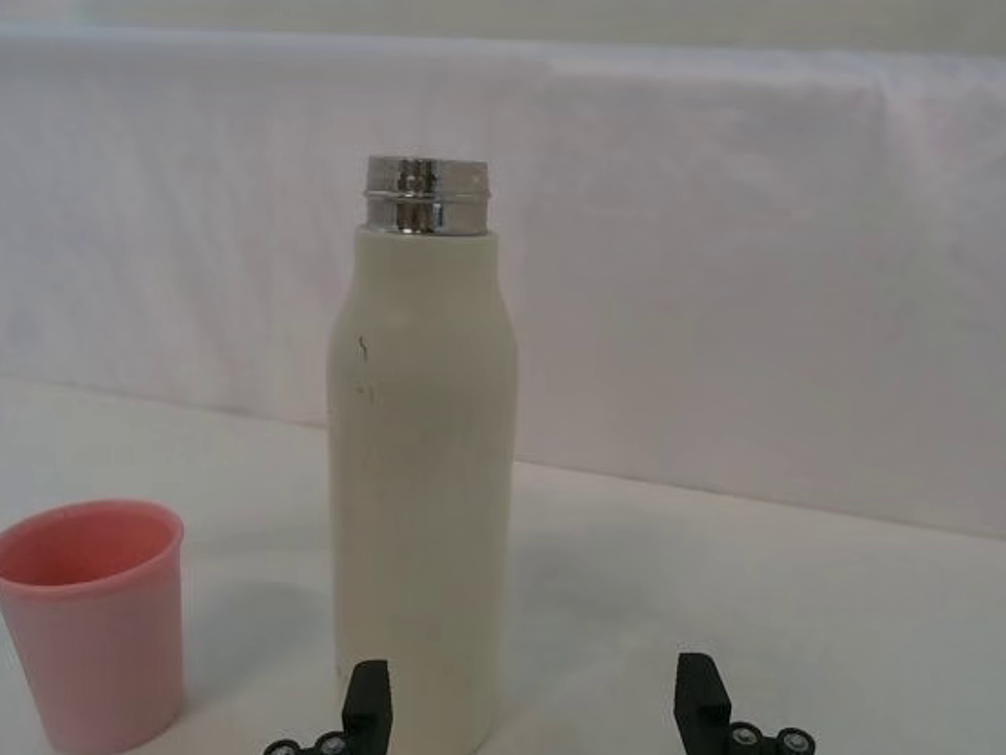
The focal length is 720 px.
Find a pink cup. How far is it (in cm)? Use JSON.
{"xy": [90, 624], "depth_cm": 25.0}
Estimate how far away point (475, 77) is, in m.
0.47
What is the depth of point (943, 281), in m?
0.45
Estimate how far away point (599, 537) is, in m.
0.47
